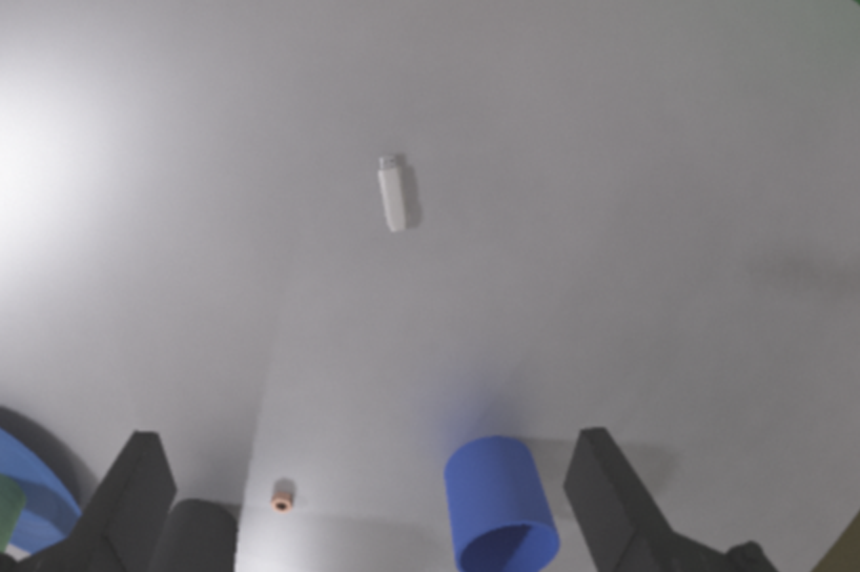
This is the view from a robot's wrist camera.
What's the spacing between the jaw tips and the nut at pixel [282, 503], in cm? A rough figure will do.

29 cm.

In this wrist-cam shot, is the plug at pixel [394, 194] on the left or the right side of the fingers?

My answer: right.

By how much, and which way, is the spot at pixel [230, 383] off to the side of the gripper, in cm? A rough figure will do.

Best guess: 9 cm to the left.

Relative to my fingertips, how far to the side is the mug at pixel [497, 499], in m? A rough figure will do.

0.08 m to the right, approximately.

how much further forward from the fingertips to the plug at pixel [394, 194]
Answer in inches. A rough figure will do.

The plug at pixel [394, 194]: 7 in.

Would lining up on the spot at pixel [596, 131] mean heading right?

yes

